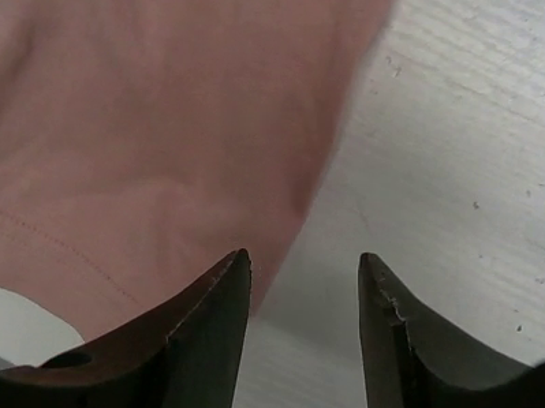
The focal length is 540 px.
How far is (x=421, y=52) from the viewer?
6.46 inches

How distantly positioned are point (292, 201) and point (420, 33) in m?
0.068

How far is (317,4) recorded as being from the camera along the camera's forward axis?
169 mm

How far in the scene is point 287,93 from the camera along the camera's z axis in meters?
0.175

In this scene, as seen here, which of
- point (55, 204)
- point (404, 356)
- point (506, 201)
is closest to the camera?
point (404, 356)

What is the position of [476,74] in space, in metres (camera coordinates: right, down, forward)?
(0.063, -0.040, 0.161)

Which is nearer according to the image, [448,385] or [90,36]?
[448,385]

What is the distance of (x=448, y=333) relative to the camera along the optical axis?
3.50 inches

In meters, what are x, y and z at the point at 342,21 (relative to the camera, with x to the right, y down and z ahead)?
(0.022, -0.058, 0.168)

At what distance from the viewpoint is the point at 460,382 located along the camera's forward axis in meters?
0.062

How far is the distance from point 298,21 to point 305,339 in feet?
0.354

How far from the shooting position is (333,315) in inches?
7.28

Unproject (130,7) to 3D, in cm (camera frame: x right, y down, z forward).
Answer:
(-4.8, -6.7, 18.6)

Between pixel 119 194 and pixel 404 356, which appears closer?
pixel 404 356

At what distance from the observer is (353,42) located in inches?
6.61

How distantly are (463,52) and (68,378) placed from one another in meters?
0.144

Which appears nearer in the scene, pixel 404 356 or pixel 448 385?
pixel 448 385

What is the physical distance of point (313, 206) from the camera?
0.181m

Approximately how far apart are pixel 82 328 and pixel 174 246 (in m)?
0.052

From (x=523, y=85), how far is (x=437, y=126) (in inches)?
1.12

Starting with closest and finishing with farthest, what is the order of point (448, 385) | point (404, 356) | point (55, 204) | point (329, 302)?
point (448, 385) < point (404, 356) < point (329, 302) < point (55, 204)

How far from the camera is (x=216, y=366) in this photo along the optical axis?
10.7cm
